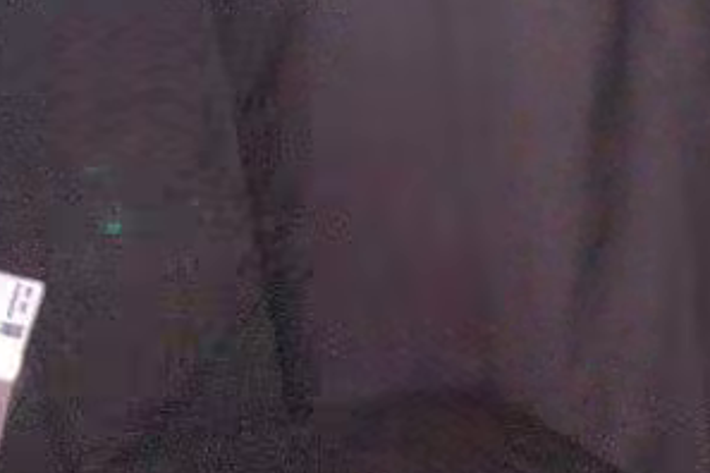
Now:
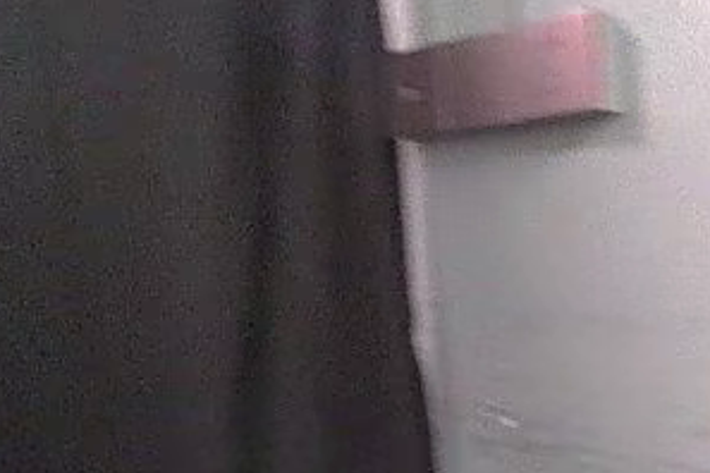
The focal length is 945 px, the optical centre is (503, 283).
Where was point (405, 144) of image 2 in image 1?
out of view
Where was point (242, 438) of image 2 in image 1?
[595, 186]
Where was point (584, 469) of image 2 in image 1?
out of view
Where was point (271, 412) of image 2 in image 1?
[627, 159]
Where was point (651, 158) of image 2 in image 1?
out of view
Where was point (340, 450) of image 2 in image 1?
[702, 207]
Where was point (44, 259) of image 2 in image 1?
out of view
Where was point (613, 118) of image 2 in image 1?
out of view
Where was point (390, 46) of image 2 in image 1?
out of view
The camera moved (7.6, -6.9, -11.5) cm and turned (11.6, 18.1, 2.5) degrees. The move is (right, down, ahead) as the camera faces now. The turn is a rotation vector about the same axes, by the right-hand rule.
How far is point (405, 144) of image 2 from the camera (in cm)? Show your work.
In image 1: out of view, so can't triangulate
Depth ~ 98.4 cm
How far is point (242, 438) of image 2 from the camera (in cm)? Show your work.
In image 1: (595, 186)
Lens distortion: small
Without the rotation = (595, 186) rotated by (-11.6, -18.1, -2.5) degrees = (292, 382)
Disparity in y = 382 - 438 = -56 px
Pixels from centre = 382 - 283 = 99 px
Depth = (focal length * move down - pixels from centre * move ahead) / disparity = (945 * (-6.9) - 99 * (-11.5)) / (-56) = (-6520.5 - (-1138.5)) / (-56) = -5382 / (-56) = 96.1 cm
